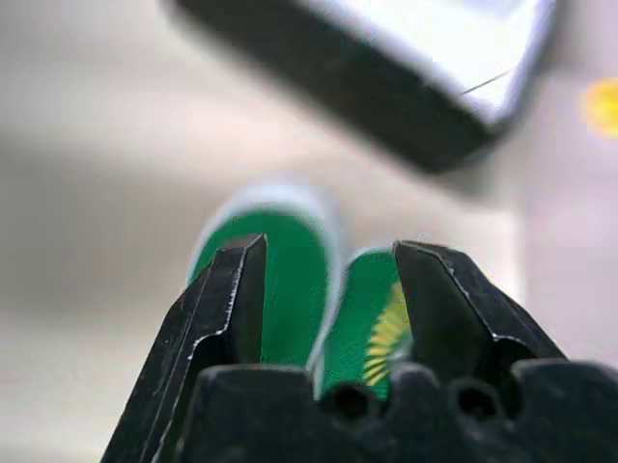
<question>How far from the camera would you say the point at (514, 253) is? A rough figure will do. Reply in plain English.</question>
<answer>214 mm from the camera.</answer>
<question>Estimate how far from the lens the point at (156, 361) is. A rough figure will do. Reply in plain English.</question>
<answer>It's 60 mm away.</answer>
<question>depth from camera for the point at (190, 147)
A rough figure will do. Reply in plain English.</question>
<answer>Roughly 186 mm.</answer>
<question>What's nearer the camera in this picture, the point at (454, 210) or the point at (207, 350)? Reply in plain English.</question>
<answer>That would be the point at (207, 350).</answer>
